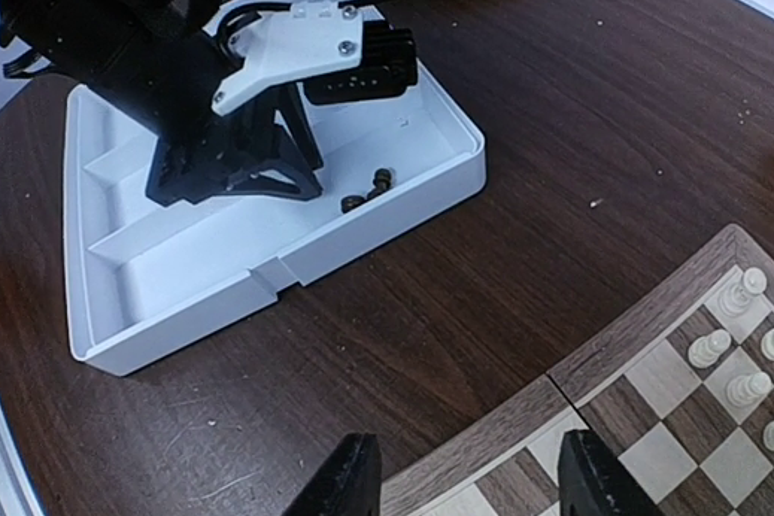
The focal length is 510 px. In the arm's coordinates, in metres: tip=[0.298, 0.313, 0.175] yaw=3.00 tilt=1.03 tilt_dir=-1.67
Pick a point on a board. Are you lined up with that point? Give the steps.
Board: pixel (482, 492)
Where the gripper would land if it went straight down: (493, 480)
Gap right in the image ≈ -0.005 m
Gap up in the image ≈ -0.006 m
Image right, in the arm's axes = (cos(yaw), sin(yaw)) = (cos(3.00), sin(3.00)) = (-0.990, 0.141)
Image up, in the arm's axes = (-sin(yaw), cos(yaw)) = (-0.141, -0.990)
Move = gap right × image right + gap up × image up = -0.005 × (-0.990, 0.141) + (-0.006) × (-0.141, -0.990) = (0.006, 0.005) m
Goal = tip + move = (0.298, 0.313) + (0.006, 0.005) = (0.304, 0.318) m
Length of the move = √(0.006² + 0.005²) = 0.008 m
Lined up (within 0.02 m)? 0.008 < 0.02, so yes
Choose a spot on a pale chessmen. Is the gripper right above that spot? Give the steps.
Pale chessmen: pixel (738, 296)
Where the gripper would land if it went straight down: (493, 480)
Gap right in the image ≈ 0.130 m
Gap up in the image ≈ 0.078 m
Image right, in the arm's axes = (cos(yaw), sin(yaw)) = (cos(3.00), sin(3.00)) = (-0.990, 0.141)
Image up, in the arm's axes = (-sin(yaw), cos(yaw)) = (-0.141, -0.990)
Move = gap right × image right + gap up × image up = 0.130 × (-0.990, 0.141) + 0.078 × (-0.141, -0.990) = (-0.140, -0.059) m
Goal = tip + move = (0.298, 0.313) + (-0.140, -0.059) = (0.158, 0.254) m
Length of the move = √((-0.140)² + (-0.059)²) = 0.152 m
Lined up (within 0.02 m)? 0.152 ≥ 0.02, so no
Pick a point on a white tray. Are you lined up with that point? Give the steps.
White tray: pixel (161, 276)
Where the gripper would land if it went straight down: (493, 480)
Gap right in the image ≈ -0.218 m
Gap up in the image ≈ 0.115 m
Image right, in the arm's axes = (cos(yaw), sin(yaw)) = (cos(3.00), sin(3.00)) = (-0.990, 0.141)
Image up, in the arm's axes = (-sin(yaw), cos(yaw)) = (-0.141, -0.990)
Move = gap right × image right + gap up × image up = -0.218 × (-0.990, 0.141) + 0.115 × (-0.141, -0.990) = (0.200, -0.145) m
Goal = tip + move = (0.298, 0.313) + (0.200, -0.145) = (0.498, 0.168) m
Length of the move = √(0.200² + (-0.145)²) = 0.247 m
Lined up (within 0.02 m)? 0.247 ≥ 0.02, so no
